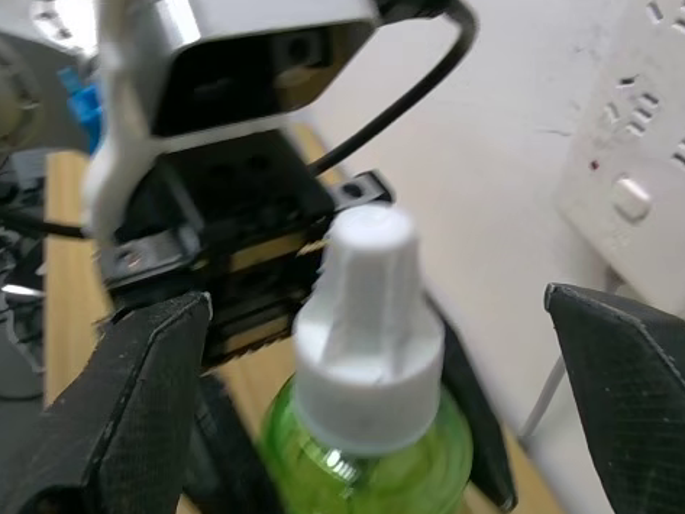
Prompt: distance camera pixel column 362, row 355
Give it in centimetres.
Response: Looks like 9.7cm.

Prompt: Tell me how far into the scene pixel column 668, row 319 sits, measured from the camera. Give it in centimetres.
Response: Roughly 8.0cm from the viewpoint.

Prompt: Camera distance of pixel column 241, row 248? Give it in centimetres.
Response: Close to 13.1cm.

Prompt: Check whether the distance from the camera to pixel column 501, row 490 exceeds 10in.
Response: no

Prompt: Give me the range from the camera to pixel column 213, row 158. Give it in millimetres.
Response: It's about 138mm away.

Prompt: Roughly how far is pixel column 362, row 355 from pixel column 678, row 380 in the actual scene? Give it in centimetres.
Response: Around 4.7cm, point to point.

